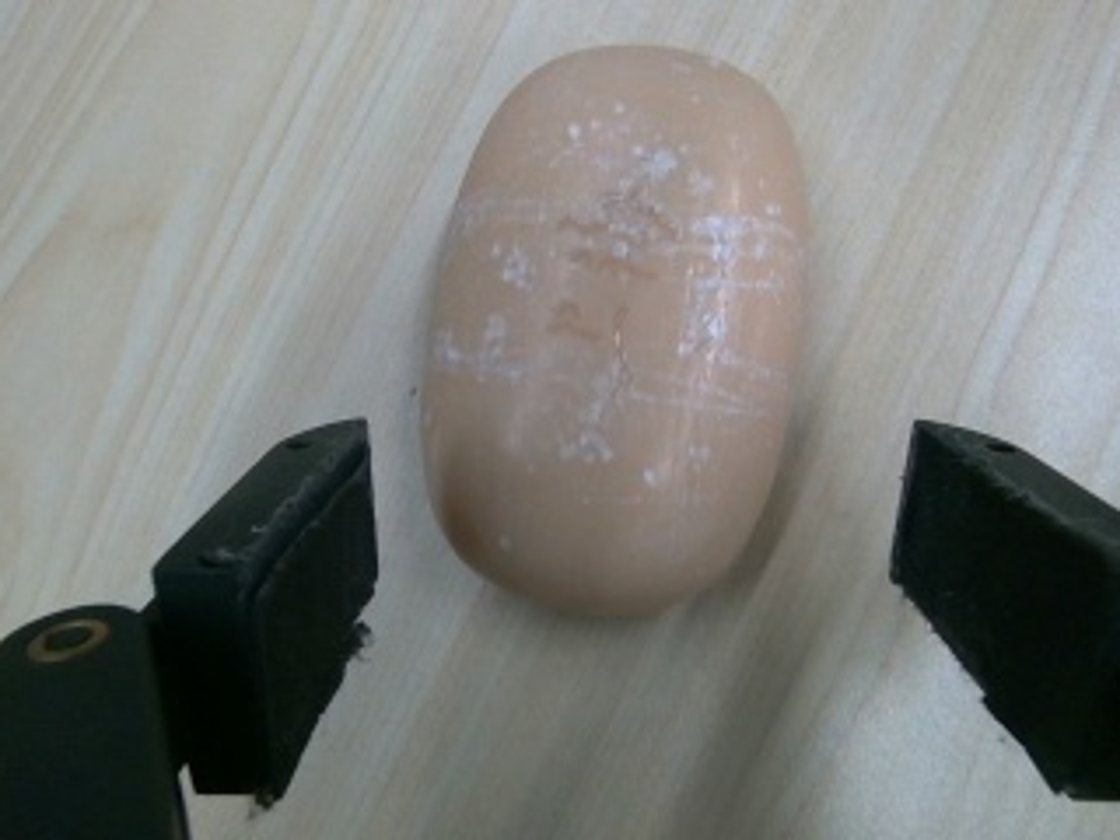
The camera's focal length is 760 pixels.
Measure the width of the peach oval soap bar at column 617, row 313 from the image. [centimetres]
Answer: 5.7
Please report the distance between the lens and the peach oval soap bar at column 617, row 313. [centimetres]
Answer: 11.1
